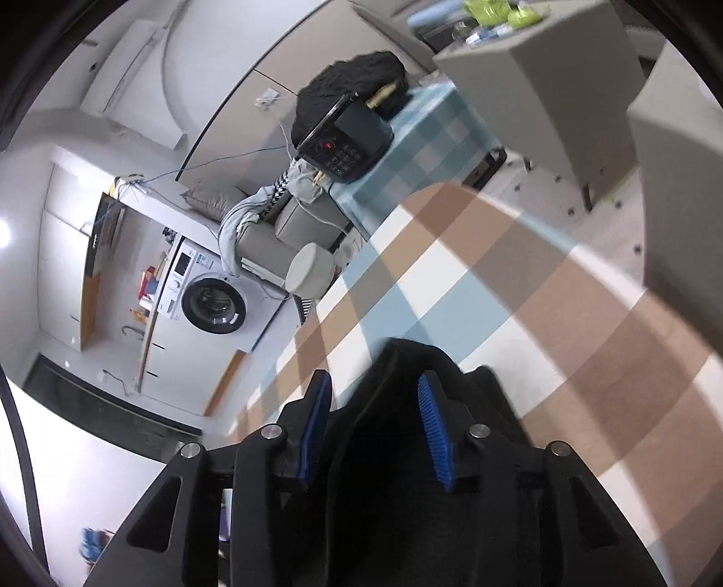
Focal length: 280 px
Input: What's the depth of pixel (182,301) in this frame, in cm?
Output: Estimated at 177.3 centimetres.
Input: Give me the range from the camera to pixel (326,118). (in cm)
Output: Depth: 67.6 centimetres.
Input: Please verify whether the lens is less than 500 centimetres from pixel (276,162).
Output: yes
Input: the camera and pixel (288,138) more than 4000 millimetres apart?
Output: no
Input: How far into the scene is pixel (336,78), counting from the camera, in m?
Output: Roughly 1.163 metres from the viewpoint.
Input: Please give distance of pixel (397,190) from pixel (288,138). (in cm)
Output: 162.0 centimetres
